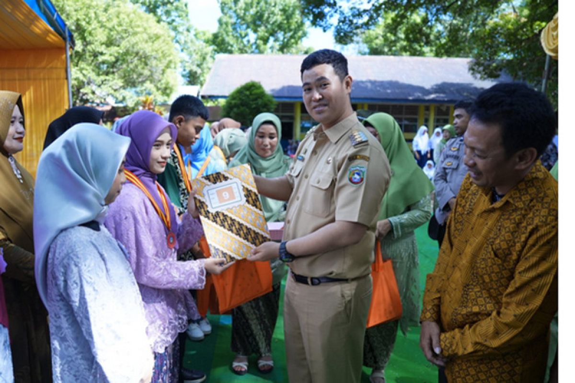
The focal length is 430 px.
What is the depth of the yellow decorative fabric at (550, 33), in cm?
270.3
